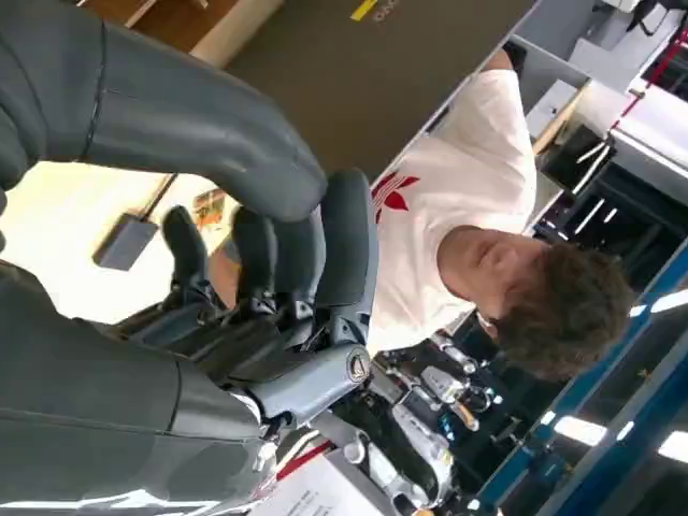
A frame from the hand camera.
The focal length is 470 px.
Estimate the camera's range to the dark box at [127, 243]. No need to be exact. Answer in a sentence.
The dark box at [127, 243] sits about 21 in away.

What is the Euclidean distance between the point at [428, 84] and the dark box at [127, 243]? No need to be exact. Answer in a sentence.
It's about 15 in.

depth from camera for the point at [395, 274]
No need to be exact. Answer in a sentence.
It's roughly 34 in from the lens.

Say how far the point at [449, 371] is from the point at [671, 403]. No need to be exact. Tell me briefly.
Approximately 68 in.

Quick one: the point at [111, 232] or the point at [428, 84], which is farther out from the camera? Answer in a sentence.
The point at [111, 232] is the farther one.

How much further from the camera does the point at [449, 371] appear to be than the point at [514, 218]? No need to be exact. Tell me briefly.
About 135 in.

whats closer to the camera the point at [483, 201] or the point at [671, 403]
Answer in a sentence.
The point at [483, 201] is closer.

